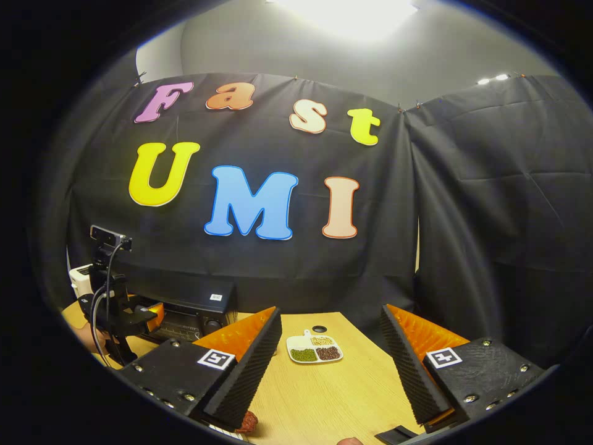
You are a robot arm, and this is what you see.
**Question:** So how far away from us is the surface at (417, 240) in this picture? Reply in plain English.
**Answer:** In this image, the depth of the surface at (417, 240) is roughly 83.9 cm.

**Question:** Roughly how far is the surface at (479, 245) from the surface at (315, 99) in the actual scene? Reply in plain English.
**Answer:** The estimated distance from the surface at (315, 99) to the surface at (479, 245) is 113.1 cm.

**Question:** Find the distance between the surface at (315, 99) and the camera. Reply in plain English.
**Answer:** Seen from the camera, the surface at (315, 99) lies at a depth of 87.9 cm.

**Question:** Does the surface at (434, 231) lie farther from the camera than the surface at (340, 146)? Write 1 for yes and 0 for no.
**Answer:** 0

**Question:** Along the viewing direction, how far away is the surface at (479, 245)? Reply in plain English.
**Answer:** Relative to the camera, the surface at (479, 245) sits at a depth of 54.2 cm.

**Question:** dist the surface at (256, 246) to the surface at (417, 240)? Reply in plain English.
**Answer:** Straight-line distance, the surface at (256, 246) to the surface at (417, 240): 75.1 cm.

